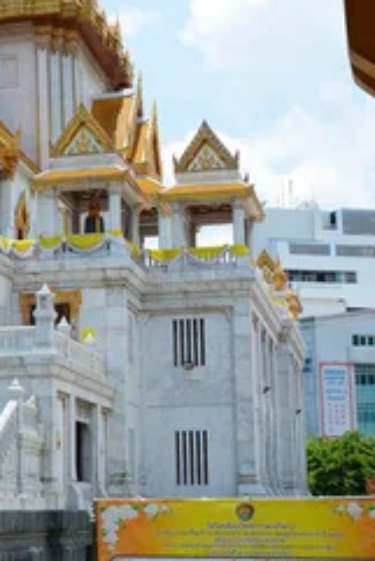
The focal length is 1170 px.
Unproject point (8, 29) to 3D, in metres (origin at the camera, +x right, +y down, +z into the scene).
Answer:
(-6.45, -9.06, 41.45)

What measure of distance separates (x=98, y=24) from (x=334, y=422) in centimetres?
4362

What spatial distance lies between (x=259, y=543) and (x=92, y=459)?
19.1 meters

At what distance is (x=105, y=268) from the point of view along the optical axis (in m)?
31.4

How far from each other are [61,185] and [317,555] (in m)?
27.0

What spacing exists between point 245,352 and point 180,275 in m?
2.86

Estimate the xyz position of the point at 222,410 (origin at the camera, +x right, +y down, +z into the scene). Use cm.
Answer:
(95, 364, 3296)

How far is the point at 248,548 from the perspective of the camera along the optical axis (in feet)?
33.4

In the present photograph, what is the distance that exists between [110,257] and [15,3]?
44.2 ft

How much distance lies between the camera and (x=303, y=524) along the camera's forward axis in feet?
33.4

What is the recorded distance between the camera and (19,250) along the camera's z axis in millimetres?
32261

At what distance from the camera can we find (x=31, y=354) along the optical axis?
25.0m

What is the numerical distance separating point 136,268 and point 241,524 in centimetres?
2248

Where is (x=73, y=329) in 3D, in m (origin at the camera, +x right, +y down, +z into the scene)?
(-3.05, 1.31, 31.10)

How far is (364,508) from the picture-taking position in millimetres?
10203

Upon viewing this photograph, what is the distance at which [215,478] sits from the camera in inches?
1290

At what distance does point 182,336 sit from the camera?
1320 inches

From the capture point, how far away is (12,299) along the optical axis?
31.7 m
